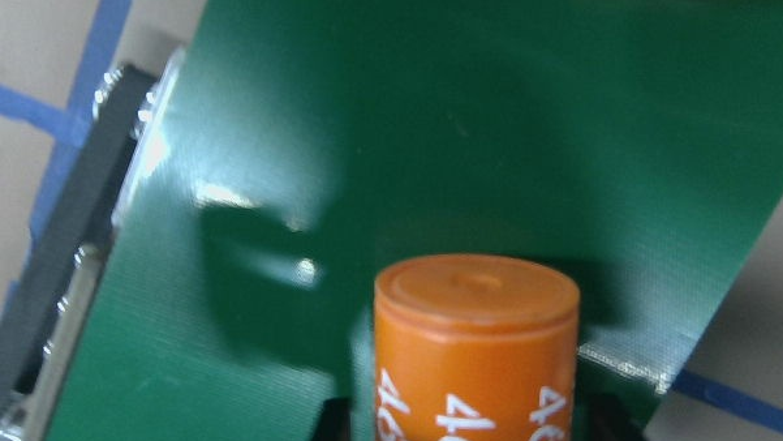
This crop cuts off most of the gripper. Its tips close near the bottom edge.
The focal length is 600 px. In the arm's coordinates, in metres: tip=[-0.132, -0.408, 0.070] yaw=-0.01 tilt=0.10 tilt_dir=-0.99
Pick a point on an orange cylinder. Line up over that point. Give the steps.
Orange cylinder: pixel (476, 330)
Spot straight below the gripper: (467, 426)
Error right in the picture ≈ -0.002 m
Error up in the picture ≈ 0.042 m
Picture right, in the arm's axes = (cos(yaw), sin(yaw)) = (cos(-0.01), sin(-0.01)) = (1.000, -0.010)
Picture up, in the arm's axes = (-sin(yaw), cos(yaw)) = (0.010, 1.000)
Move = error right · picture right + error up · picture up = -0.002 · (1.000, -0.010) + 0.042 · (0.010, 1.000) = (-0.002, 0.042) m
Goal = tip + move = (-0.132, -0.408) + (-0.002, 0.042) = (-0.134, -0.366) m
Length of the move = √((-0.002)² + 0.042²) = 0.042 m
Lined up before moving (within 0.02 m)? 0.042 ≥ 0.02, so no
